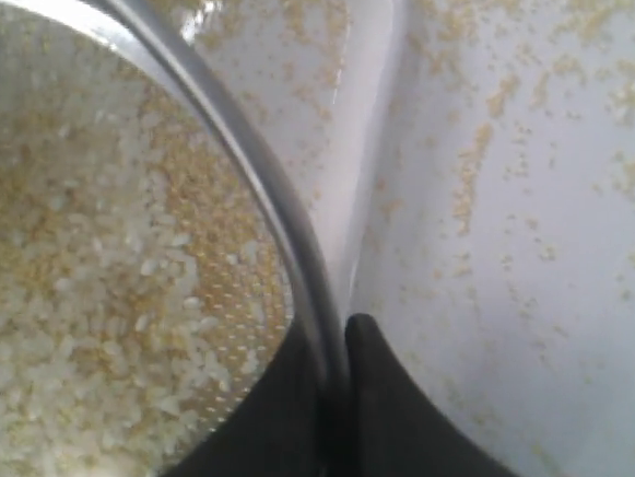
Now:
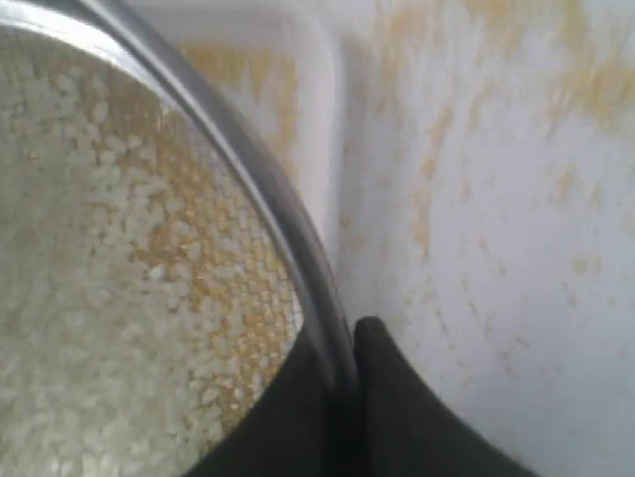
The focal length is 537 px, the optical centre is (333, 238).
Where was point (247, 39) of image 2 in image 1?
out of view
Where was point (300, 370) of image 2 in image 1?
on the gripper
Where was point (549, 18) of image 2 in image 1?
out of view
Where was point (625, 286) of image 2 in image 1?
out of view
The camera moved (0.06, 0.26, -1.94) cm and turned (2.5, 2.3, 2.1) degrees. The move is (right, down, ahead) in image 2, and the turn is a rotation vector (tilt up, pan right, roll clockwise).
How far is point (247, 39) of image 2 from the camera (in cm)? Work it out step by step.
In image 1: out of view, so can't triangulate
Depth ~ 20.2 cm
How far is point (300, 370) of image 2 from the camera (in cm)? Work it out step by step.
In image 1: it moves with the camera, so can't triangulate
Depth ~ 9.9 cm
